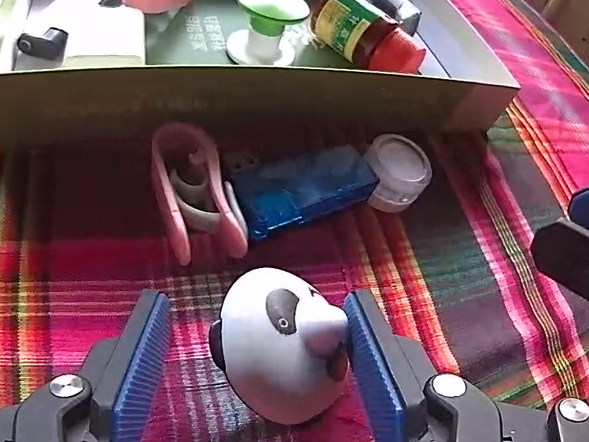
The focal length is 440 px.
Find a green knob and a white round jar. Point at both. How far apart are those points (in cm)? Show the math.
Green knob: pixel (265, 21), depth ≈ 18.7 cm
White round jar: pixel (397, 172), depth ≈ 15.9 cm
Offset across the image ≈ 8.3 cm
Depth offset = 18.7 − 15.9 = 2.8 cm
Total distance = √(offset across the image² + depth offset²) = √(8.3² + 2.8²) = 8.8 cm
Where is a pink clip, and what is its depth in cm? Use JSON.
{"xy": [193, 198], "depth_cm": 14.0}
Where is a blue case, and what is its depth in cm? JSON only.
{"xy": [300, 190], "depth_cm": 14.9}
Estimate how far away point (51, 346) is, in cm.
11.3
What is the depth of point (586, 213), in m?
0.137
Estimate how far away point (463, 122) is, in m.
0.204
